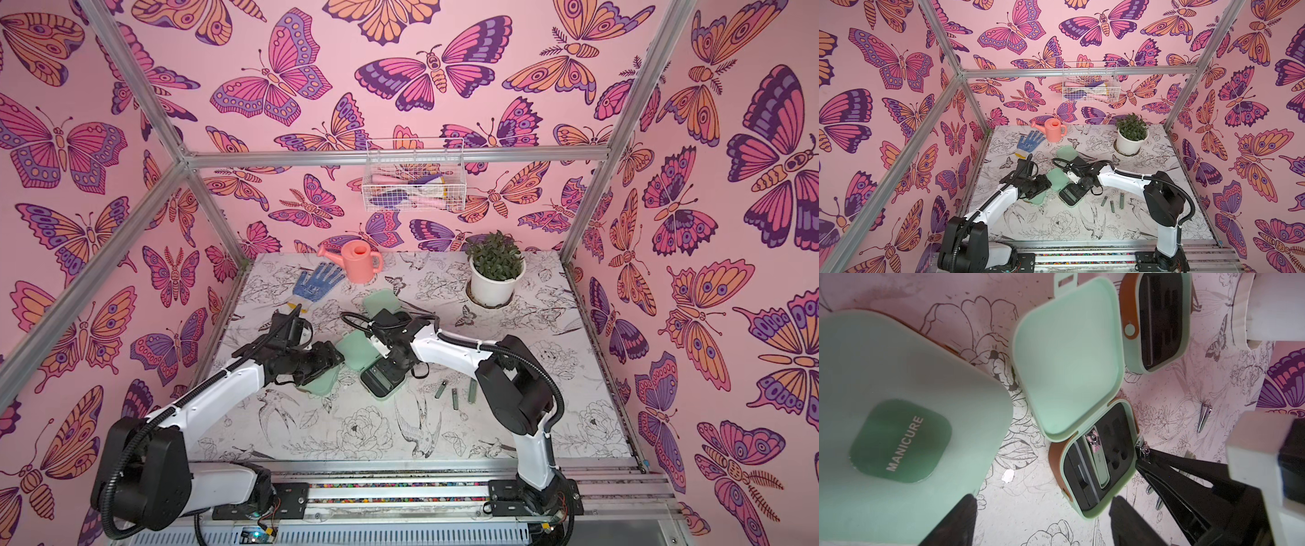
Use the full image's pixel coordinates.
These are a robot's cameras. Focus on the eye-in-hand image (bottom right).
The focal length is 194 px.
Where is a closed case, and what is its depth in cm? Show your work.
Position in the image: (867, 362)
Edge pixels: (888, 543), (897, 321)
Span in the image = sqrt((897 - 888)**2 + (543 - 321)**2) = 222 px
Actual span ~ 11.3 cm
Distance = focal length * actual span / span in the image = 194 * 11.3 / 222 = 9.9 cm
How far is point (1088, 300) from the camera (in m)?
0.15
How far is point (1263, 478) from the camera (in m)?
0.10
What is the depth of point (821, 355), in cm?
8.3
